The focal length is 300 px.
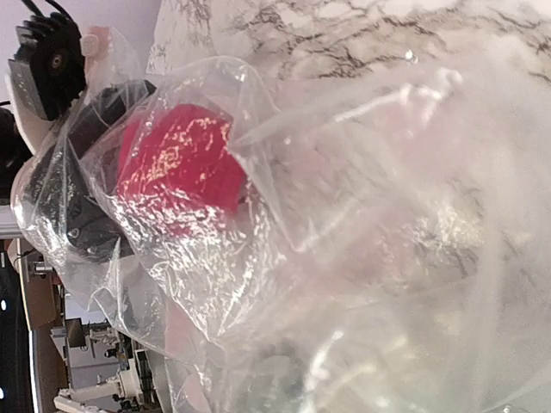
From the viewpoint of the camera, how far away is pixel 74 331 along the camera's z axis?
2728 millimetres

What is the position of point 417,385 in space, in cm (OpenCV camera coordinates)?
(5.5, 6.7, 8.6)

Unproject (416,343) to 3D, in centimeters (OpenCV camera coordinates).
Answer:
(5.3, 5.0, 8.9)

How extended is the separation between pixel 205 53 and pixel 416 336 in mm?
269

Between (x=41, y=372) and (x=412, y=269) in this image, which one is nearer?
(x=412, y=269)

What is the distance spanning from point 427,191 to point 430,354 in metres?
0.057

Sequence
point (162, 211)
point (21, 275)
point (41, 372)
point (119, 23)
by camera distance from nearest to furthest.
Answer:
point (162, 211), point (119, 23), point (21, 275), point (41, 372)

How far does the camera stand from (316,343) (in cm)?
12.6

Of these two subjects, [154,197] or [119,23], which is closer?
[154,197]

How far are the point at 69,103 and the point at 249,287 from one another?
142mm

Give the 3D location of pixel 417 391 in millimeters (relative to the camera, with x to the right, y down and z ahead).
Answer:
(56, 70, 86)

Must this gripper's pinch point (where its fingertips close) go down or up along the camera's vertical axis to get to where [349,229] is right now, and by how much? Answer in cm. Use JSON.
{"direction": "up", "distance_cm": 4.2}

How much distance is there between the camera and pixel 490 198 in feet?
0.226

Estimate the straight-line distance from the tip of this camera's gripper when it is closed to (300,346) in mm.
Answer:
47

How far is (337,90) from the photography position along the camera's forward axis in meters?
0.118

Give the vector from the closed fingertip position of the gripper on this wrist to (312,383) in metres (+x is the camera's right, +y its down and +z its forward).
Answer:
(0.020, 0.036, 0.032)

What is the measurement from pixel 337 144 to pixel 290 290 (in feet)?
0.235

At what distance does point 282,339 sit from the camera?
142 millimetres

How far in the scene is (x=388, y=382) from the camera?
97 millimetres

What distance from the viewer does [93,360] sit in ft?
9.253

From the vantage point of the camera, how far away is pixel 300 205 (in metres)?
0.134

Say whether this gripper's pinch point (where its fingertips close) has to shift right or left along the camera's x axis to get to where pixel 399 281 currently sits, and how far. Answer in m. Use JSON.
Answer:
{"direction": "right", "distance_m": 0.045}

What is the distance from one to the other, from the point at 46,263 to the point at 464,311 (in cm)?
112.3

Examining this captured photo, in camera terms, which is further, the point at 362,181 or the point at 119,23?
the point at 119,23

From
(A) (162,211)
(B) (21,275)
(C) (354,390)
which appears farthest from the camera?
(B) (21,275)

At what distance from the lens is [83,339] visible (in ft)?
9.025

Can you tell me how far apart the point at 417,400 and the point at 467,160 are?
0.088m
